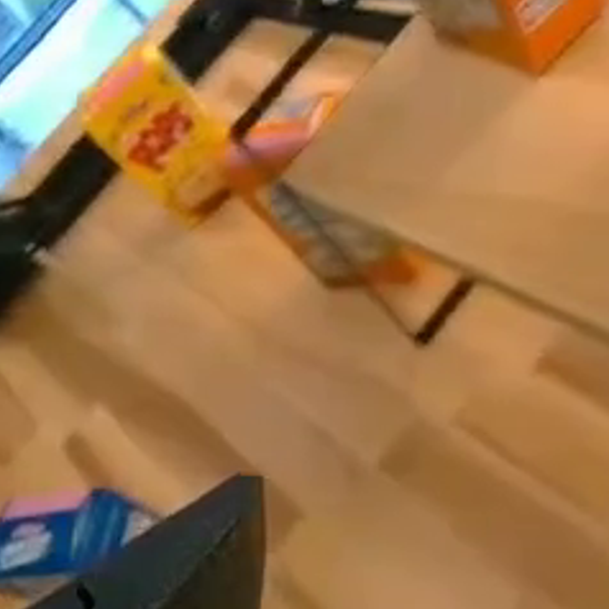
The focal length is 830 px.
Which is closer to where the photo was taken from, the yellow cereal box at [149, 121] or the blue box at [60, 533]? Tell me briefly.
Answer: I'd say the blue box.
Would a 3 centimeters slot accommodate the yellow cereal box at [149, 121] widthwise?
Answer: No
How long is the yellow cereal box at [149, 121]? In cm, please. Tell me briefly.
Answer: Roughly 12.3 centimeters at its longest.
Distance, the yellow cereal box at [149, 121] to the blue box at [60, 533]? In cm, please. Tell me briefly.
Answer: They're about 35.2 centimeters apart.
